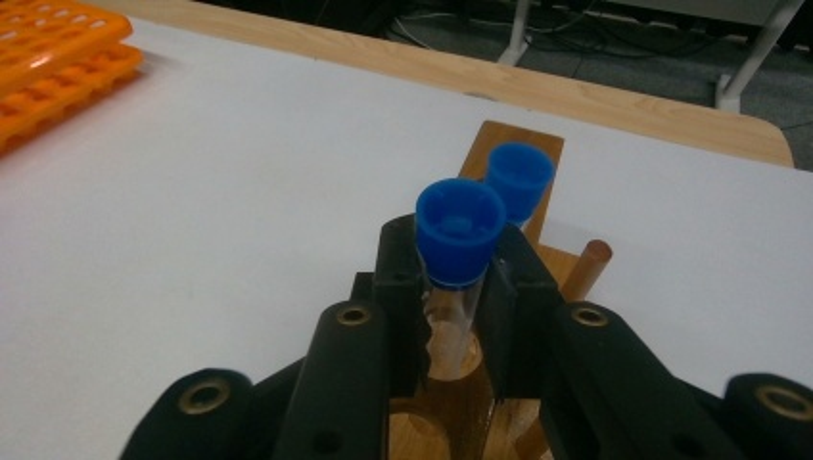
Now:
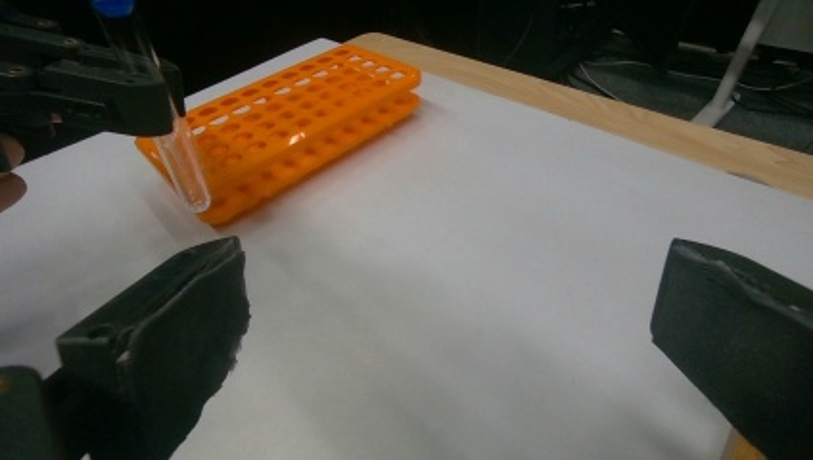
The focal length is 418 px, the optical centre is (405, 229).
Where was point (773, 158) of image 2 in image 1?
[502, 76]
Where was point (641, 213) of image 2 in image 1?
[374, 141]
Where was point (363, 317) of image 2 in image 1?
[47, 313]
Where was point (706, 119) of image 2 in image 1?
[507, 61]
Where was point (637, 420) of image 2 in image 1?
hidden
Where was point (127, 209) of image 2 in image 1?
out of view
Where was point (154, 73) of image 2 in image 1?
moved
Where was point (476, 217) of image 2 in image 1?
[203, 174]
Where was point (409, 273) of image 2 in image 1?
[115, 249]
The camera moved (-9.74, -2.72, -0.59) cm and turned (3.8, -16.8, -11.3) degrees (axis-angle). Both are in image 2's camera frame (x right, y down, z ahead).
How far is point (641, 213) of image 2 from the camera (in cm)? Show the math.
Match in image 1: (374, 141)
Lens distortion: small
With the camera's turn undone = (374, 141) rotated by (-3.8, 16.8, 11.3) degrees = (513, 175)
Disparity in x = 513 - 641 = -128 px
Pixels from centre = 513 - 405 = 108 px
Depth = (focal length * move right - pixels from centre * move ahead) / disparity = (418 * (-9.74) - 108 * (-0.59)) / (-128) = (-4071.32 - (-63.72)) / (-128) = -4007.6 / (-128) = 31.3 cm
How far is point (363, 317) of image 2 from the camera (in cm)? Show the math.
Match in image 1: (47, 313)
Lens distortion: small
With the camera's turn undone = (47, 313) rotated by (-3.8, 16.8, 11.3) degrees = (208, 275)
Disparity in x = 208 - 363 = -155 px
Pixels from centre = 208 - 405 = -197 px
Depth = (focal length * move right - pixels from centre * move ahead) / disparity = (418 * (-9.74) - (-197) * (-0.59)) / (-155) = (-4071.32 - 116.23) / (-155) = -4187.55 / (-155) = 27.0 cm
